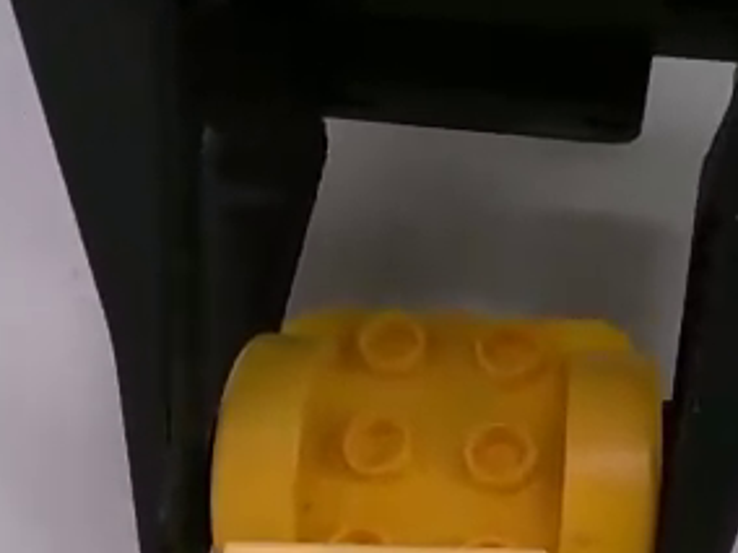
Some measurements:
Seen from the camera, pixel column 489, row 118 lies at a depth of 154 mm.
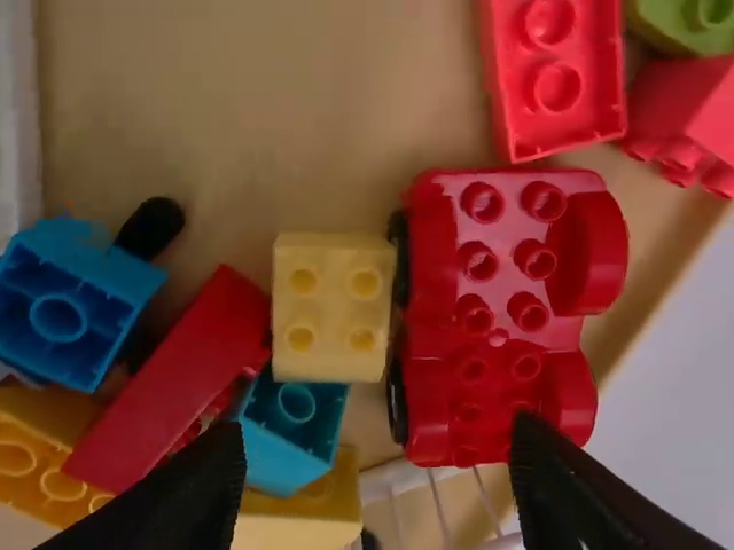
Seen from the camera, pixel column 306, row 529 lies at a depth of 149 mm.
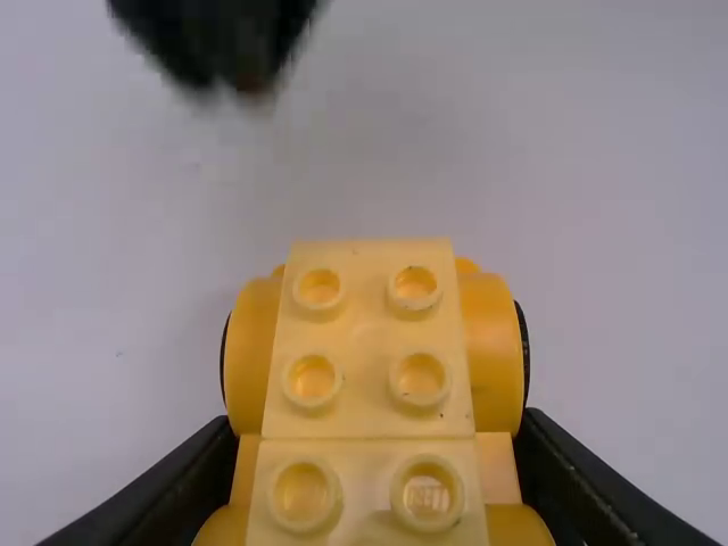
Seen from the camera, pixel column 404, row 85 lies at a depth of 181 mm.
